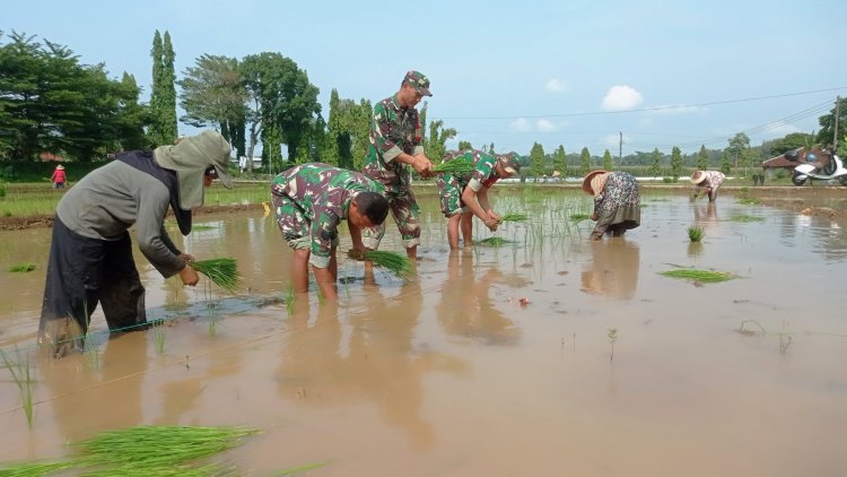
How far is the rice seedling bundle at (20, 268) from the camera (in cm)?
480.1
